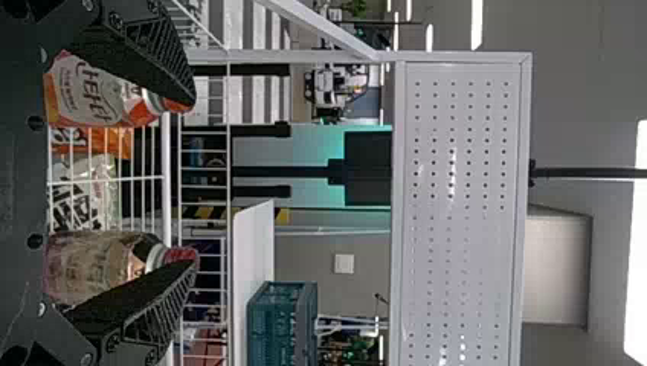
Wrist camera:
Question: From the camera's point of view, is the spot at x=368, y=84 or the spot at x=592, y=301 farther away?
Answer: The spot at x=368, y=84

Question: Report the depth value at the spot at x=557, y=224. I need it in m.
Answer: Approximately 2.01 m

Question: Distance between the spot at x=545, y=160 and the spot at x=592, y=301 please
I need it in m.
Answer: Approximately 0.96 m

Question: What's the range from the camera to the spot at x=545, y=160, in m?
Answer: Approximately 2.37 m

Question: Estimate the camera's range to the spot at x=557, y=345. I need it in m.
Answer: Approximately 2.25 m

Question: Estimate the camera's range to the spot at x=310, y=160. I need it in m.
Answer: Approximately 2.12 m

